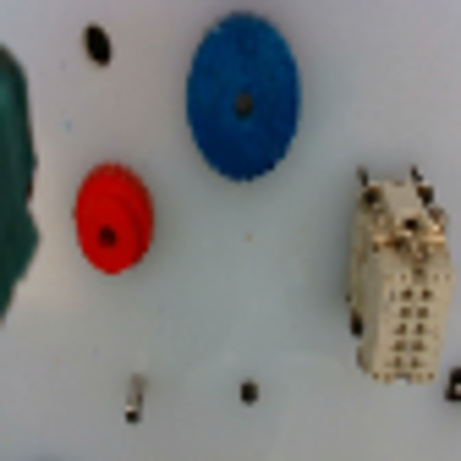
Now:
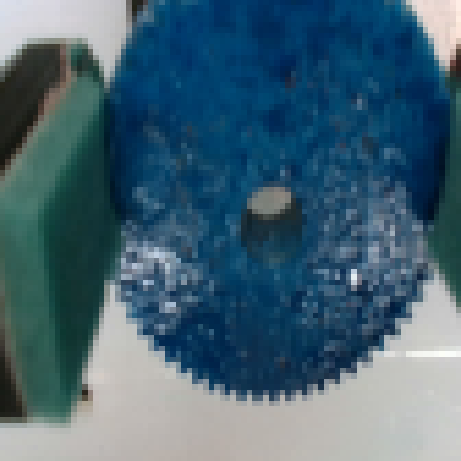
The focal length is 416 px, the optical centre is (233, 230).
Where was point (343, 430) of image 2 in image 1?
out of view
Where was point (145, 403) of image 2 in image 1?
out of view
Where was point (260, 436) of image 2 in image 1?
out of view
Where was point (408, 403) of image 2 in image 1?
out of view
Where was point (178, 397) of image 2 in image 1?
out of view
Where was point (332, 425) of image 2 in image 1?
out of view
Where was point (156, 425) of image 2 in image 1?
out of view
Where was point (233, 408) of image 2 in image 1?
out of view
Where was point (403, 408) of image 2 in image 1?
out of view
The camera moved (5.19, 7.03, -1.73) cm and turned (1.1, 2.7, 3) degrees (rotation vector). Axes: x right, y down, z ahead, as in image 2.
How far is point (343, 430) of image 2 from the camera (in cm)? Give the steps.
In image 1: out of view, so can't triangulate
Estimated depth ≈ 39.2 cm
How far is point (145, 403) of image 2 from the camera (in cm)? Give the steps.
In image 1: out of view, so can't triangulate
Estimated depth ≈ 37.7 cm
